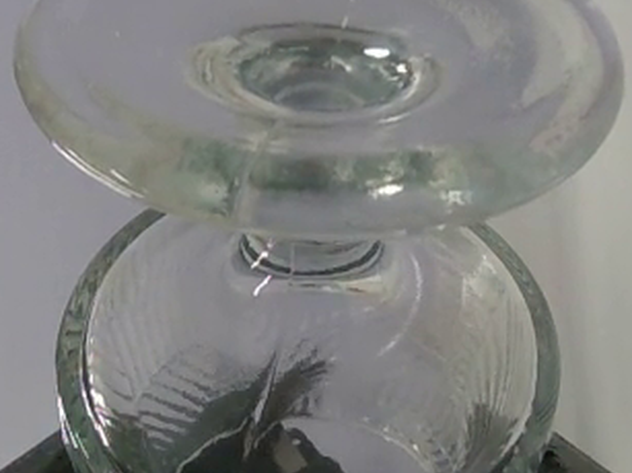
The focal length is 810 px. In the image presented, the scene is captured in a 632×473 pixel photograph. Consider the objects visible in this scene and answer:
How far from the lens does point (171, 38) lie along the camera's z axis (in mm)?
87

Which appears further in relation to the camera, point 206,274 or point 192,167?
point 206,274

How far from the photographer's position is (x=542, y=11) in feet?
0.30

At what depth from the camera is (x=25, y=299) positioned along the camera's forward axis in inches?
37.53

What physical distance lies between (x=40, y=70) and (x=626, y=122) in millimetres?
452

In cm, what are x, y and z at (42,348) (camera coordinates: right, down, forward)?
(-32.5, 13.4, 95.5)

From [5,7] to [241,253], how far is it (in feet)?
3.08

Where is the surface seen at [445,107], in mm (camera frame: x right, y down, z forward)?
(13, -13, 82)

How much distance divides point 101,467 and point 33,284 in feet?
2.97

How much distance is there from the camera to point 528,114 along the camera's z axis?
0.08m

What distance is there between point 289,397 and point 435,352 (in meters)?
0.02

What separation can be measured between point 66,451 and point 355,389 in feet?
0.14

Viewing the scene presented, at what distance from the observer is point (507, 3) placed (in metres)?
0.09

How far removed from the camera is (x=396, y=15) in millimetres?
92

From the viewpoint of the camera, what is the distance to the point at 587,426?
611 millimetres

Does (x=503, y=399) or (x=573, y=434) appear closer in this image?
(x=503, y=399)

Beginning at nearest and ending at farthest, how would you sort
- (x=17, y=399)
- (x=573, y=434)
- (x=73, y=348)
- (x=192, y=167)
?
1. (x=192, y=167)
2. (x=73, y=348)
3. (x=573, y=434)
4. (x=17, y=399)

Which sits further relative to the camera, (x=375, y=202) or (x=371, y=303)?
(x=371, y=303)

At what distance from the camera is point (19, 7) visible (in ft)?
3.09

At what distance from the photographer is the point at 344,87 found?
8.7 cm

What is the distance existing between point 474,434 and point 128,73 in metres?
0.06

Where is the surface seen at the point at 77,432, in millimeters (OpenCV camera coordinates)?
(-31, 25, 102)

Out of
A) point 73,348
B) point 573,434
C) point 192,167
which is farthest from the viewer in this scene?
point 573,434
